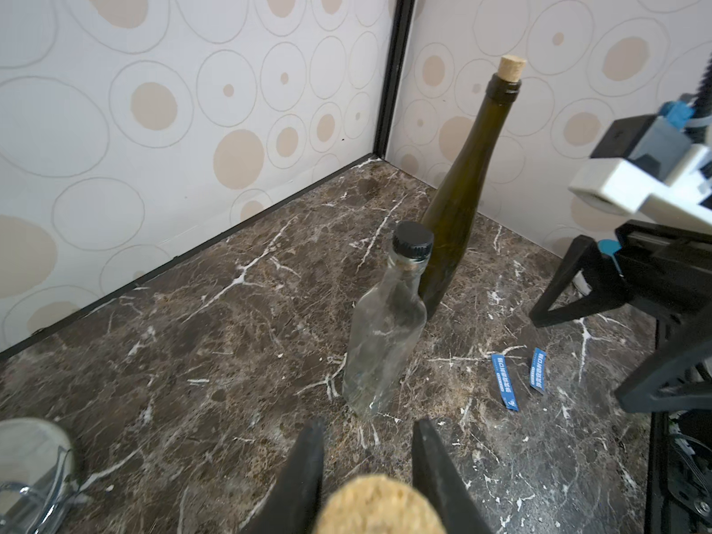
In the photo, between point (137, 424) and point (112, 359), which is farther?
point (112, 359)

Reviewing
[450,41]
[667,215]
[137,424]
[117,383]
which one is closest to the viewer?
[667,215]

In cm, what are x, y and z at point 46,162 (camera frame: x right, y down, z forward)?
(-35.8, -11.4, 35.8)

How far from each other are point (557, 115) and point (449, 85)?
237mm

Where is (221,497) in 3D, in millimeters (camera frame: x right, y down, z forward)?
(-140, 227, 320)

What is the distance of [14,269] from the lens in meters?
0.38

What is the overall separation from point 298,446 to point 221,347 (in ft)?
1.28

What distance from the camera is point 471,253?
608 mm

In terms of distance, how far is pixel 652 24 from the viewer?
1.466ft

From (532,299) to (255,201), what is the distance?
57.6cm

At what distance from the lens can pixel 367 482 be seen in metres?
0.07

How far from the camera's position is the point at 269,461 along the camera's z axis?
1.131ft

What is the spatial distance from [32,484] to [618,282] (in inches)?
22.26

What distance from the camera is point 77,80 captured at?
34.2cm

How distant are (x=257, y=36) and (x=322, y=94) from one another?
18.1 cm

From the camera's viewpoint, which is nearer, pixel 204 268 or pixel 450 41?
pixel 204 268

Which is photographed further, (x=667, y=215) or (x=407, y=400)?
(x=407, y=400)

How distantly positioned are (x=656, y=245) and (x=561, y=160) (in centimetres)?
49.9

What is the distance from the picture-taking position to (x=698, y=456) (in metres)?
0.38

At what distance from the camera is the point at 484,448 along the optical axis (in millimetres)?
376

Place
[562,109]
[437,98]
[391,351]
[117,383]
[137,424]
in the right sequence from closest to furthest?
[391,351] < [137,424] < [117,383] < [562,109] < [437,98]

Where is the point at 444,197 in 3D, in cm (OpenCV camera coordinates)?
(10.4, -7.7, 34.9)

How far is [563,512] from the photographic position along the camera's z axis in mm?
340
